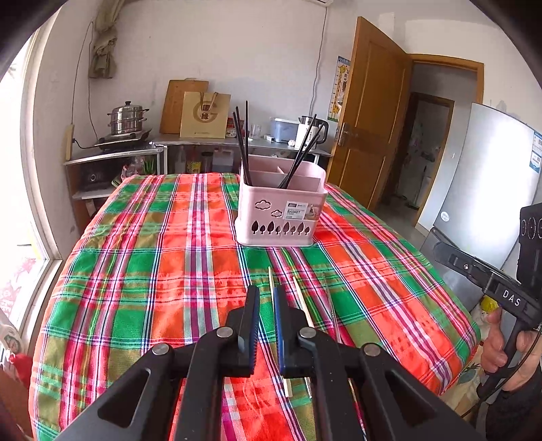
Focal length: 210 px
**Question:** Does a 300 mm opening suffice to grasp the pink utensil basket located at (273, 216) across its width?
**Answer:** yes

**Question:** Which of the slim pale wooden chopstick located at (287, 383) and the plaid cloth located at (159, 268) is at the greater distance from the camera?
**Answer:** the plaid cloth

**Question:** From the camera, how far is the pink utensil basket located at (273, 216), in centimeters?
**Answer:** 35.1 cm

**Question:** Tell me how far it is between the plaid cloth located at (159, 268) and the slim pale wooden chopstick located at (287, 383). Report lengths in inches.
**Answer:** 9.2 in

